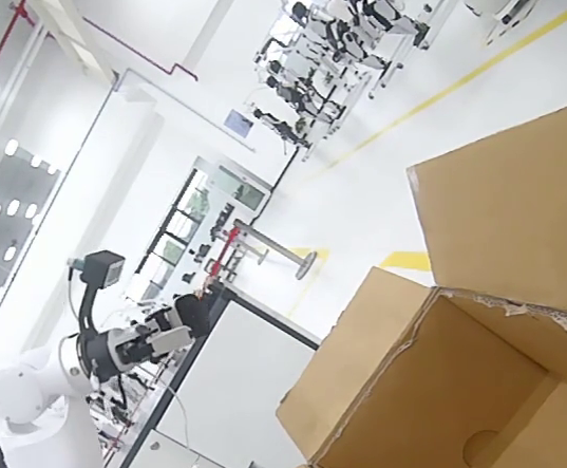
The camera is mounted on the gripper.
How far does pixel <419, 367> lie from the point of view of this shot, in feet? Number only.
1.7
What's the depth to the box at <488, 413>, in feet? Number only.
1.7
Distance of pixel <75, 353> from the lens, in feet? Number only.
1.9
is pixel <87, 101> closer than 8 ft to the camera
no
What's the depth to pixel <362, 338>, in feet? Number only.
1.9
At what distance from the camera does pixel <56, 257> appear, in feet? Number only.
16.1
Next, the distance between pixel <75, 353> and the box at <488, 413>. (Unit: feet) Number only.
1.5
